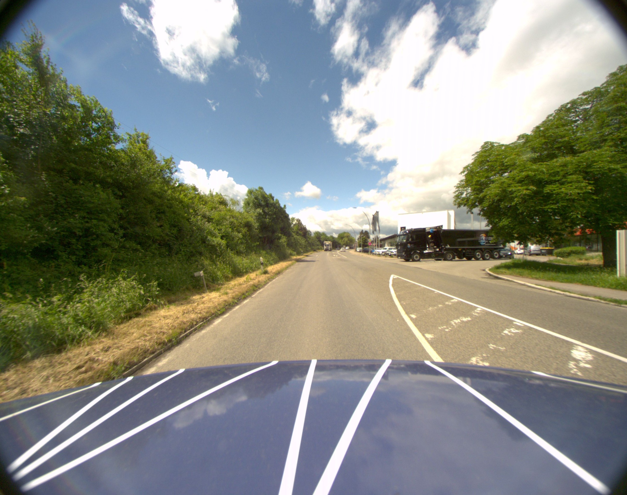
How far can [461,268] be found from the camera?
55.1 feet

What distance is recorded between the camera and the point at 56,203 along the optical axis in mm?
6284

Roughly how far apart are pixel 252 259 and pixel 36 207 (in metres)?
11.6

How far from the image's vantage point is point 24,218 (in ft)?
18.5

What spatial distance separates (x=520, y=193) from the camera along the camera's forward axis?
34.5 ft

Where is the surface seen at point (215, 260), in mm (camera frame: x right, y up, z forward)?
(-5773, -590, 12848)

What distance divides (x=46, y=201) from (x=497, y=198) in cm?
1778

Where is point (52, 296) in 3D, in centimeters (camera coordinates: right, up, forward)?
(-637, -113, 536)

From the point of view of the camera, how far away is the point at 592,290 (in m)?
8.07

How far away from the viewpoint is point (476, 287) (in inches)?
359

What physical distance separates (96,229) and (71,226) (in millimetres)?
585

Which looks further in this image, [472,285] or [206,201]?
[206,201]

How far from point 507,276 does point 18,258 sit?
1921cm

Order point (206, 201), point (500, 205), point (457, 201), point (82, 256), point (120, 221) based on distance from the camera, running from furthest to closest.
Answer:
point (206, 201)
point (457, 201)
point (500, 205)
point (120, 221)
point (82, 256)

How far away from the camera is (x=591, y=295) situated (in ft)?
23.9

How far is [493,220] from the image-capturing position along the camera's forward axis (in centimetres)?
1432

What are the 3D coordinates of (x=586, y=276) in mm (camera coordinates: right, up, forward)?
(12166, -1189, 9858)

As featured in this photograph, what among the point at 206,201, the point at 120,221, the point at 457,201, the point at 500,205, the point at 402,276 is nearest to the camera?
the point at 120,221

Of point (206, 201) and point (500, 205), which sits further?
point (206, 201)

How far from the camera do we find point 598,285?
27.2 ft

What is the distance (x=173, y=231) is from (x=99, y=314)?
7.21 m

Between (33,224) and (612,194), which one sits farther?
(612,194)

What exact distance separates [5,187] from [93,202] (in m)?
1.58
